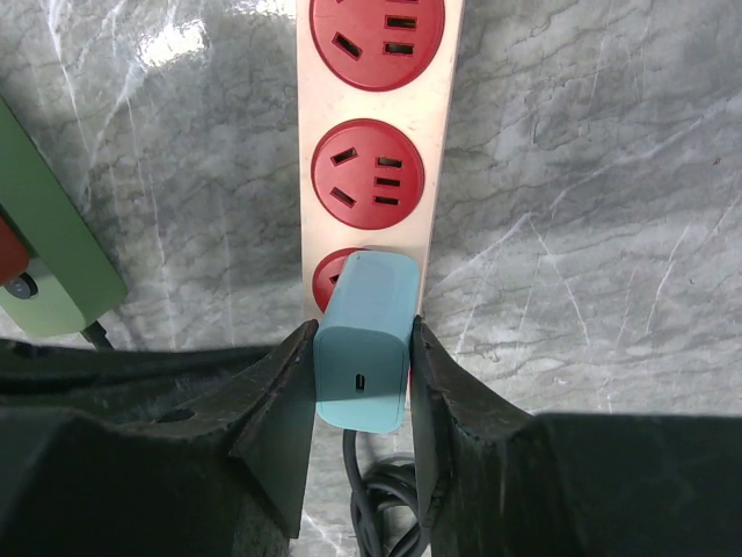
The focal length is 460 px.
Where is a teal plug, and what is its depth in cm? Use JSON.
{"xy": [362, 341], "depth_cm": 12.6}
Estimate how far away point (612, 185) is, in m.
0.163
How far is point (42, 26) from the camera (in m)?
0.172
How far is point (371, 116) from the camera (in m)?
0.136
